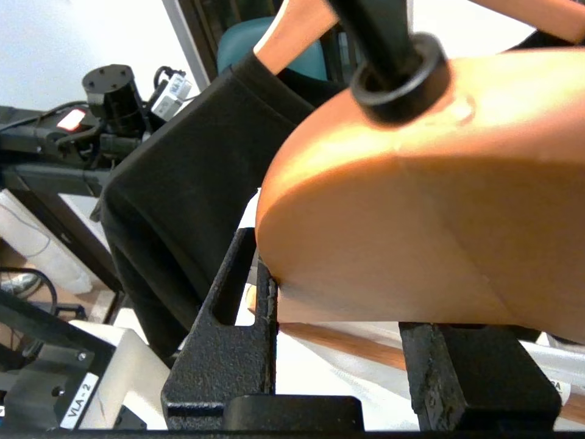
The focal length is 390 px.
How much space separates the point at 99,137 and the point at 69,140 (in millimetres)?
30

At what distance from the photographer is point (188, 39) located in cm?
154.1

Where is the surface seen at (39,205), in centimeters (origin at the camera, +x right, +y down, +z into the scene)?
(-84.5, -4.6, 132.2)

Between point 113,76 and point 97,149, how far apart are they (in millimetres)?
96

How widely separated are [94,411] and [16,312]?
90 mm

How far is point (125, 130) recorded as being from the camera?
0.434 m

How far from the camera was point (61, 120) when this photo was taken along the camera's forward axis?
455mm

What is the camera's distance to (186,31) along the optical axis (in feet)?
4.988

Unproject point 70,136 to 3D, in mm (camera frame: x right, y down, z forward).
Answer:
(-247, -92, 440)

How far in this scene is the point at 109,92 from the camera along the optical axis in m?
0.397

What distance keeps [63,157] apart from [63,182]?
0.046 m

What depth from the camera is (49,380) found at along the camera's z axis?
28.3 cm

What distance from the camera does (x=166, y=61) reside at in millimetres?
1527

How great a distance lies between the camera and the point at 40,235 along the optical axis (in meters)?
1.415

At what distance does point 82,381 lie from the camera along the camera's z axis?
0.934 ft

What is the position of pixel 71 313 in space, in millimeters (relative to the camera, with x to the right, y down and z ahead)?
(-887, 377, 1589)

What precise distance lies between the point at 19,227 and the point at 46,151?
110.9 centimetres
